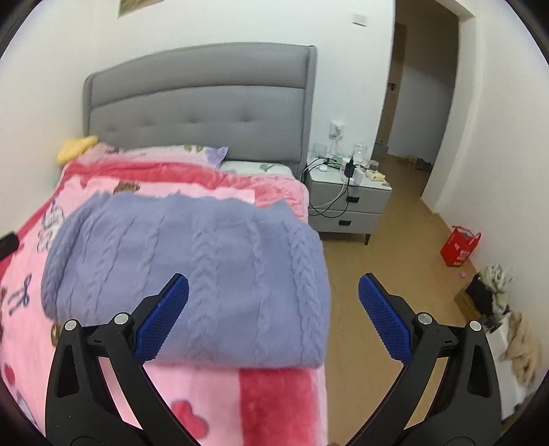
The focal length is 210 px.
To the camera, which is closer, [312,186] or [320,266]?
[320,266]

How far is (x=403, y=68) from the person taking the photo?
2.085 meters

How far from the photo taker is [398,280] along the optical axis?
1065 mm

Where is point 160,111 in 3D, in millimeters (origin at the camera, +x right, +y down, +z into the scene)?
(-640, -606, 982)

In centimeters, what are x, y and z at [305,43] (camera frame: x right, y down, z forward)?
(19.5, -100.9, 90.9)

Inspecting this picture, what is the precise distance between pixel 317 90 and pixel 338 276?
3.581ft

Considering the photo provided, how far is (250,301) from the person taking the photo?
0.864ft

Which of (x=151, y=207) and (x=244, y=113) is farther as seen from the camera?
(x=244, y=113)

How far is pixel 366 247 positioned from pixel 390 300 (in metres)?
1.349

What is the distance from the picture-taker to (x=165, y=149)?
0.945m

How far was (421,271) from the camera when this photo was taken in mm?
1120

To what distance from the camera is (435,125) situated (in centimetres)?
246.9

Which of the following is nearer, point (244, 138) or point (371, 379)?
point (371, 379)

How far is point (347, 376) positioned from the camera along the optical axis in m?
0.647

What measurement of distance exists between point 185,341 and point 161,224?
169 millimetres

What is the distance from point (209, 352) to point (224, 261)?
12.9 centimetres

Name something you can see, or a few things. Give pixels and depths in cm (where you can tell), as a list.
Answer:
- lilac cable-knit sweater (192, 284)
- wooden floor (377, 260): 119.2 cm
- red bag (459, 245)
- grey nightstand (346, 202): 109.9 cm
- grey padded headboard (206, 103): 98.1 cm

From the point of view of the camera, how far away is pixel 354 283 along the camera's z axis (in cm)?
105.5
